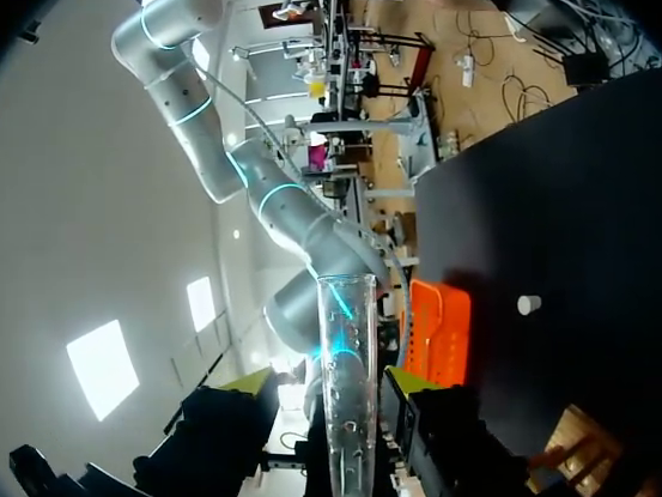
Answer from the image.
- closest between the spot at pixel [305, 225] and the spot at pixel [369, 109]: The spot at pixel [305, 225].
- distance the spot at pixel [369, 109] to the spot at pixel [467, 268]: 4.40 meters.
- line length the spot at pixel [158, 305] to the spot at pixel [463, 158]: 2.63 meters.
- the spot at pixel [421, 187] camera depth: 0.57 meters.
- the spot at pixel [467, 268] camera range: 0.40 meters.
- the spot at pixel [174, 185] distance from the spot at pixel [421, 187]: 2.90 meters.
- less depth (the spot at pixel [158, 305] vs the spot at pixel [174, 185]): The spot at pixel [158, 305].
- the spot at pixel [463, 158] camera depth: 0.37 meters.
